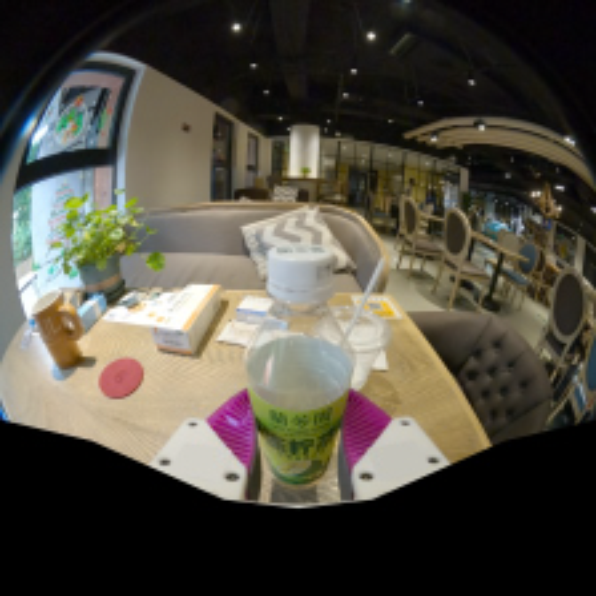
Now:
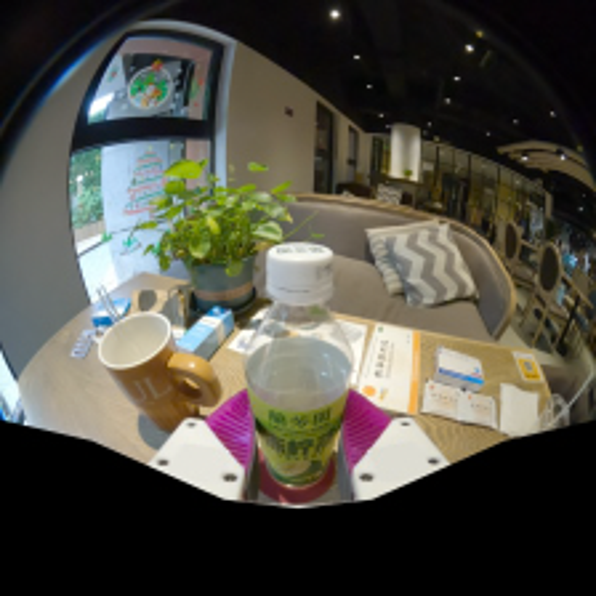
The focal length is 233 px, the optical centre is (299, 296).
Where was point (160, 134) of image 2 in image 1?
[74, 166]
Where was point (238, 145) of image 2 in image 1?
[136, 167]
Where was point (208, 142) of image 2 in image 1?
[111, 168]
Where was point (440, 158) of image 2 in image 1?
[342, 152]
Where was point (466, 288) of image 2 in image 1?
[338, 261]
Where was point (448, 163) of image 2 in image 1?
[350, 156]
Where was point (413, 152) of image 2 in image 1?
[312, 150]
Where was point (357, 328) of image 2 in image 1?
[188, 295]
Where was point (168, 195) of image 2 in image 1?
[69, 221]
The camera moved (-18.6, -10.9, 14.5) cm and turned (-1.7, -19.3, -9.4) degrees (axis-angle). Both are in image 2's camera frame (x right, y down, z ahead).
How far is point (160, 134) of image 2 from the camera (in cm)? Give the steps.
In image 1: (74, 166)
Lens distortion: too large to triangulate
Depth by eye ≈ 96.7 cm
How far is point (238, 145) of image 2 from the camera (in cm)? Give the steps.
In image 1: (136, 167)
Lens distortion: too large to triangulate
Depth by eye ≈ 155.1 cm
